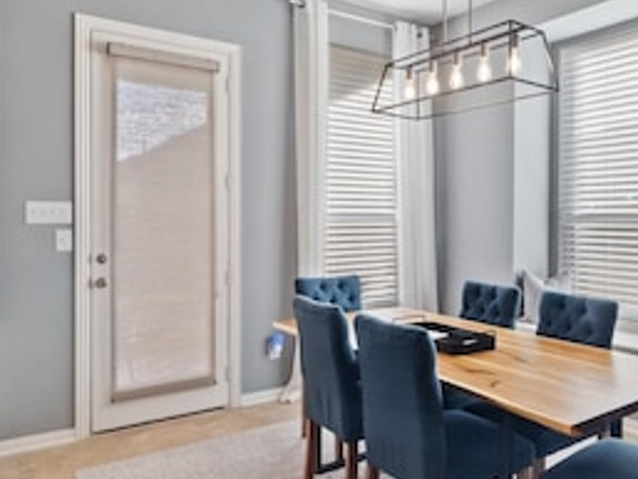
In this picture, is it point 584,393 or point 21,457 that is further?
point 21,457

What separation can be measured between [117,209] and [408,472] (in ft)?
8.60

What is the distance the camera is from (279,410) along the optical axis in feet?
13.8

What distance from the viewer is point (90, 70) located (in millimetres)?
3903

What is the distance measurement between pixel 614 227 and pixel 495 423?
2.15 meters

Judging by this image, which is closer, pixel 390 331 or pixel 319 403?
pixel 390 331

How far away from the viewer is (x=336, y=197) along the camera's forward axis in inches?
187

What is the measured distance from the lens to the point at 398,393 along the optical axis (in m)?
2.03

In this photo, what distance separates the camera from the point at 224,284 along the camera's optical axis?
428 centimetres

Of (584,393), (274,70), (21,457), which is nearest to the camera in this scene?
(584,393)

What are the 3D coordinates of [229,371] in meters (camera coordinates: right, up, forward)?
(-0.52, -0.86, 4.30)

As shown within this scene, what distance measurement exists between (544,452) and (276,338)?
2502mm

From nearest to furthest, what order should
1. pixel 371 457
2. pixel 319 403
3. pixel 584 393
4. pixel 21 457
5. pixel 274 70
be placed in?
pixel 584 393 → pixel 371 457 → pixel 319 403 → pixel 21 457 → pixel 274 70

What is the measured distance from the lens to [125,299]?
4.04 metres

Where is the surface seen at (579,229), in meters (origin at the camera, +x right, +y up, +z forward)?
(1.89, 0.07, 4.13)

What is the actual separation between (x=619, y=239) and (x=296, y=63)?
8.34 feet

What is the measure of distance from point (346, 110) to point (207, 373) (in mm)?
2123

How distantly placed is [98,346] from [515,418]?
2.69 meters

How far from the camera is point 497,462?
6.82 feet

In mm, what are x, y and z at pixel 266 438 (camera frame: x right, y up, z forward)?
(-245, -1145, 3722)

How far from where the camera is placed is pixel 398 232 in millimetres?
4823

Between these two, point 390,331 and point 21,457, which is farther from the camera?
point 21,457

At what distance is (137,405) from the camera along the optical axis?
405 cm
